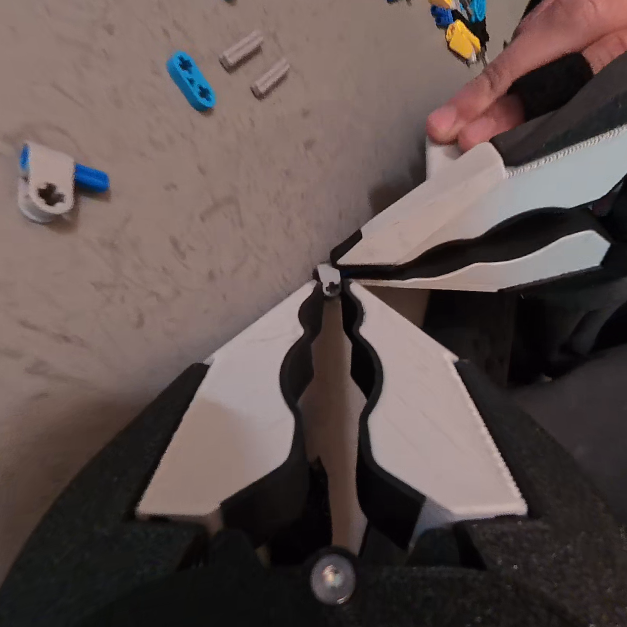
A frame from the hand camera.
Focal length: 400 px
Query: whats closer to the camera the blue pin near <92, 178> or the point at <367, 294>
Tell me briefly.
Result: The blue pin near <92, 178>, it seems.
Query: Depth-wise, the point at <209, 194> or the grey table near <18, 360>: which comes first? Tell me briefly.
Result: The grey table near <18, 360> is closer to the camera.
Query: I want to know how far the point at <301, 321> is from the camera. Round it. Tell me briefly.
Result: Somewhere near 4 inches.
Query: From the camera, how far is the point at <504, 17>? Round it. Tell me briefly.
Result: I'd estimate 19 inches.
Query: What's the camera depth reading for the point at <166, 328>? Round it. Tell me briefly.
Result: Looks like 4 inches.
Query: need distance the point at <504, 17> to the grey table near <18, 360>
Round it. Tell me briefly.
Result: Roughly 24 inches.
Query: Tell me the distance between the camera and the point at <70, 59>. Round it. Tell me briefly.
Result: The camera is 4 inches from the point at <70, 59>.
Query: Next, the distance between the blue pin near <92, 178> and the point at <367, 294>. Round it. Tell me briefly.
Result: I'd say 3 inches.
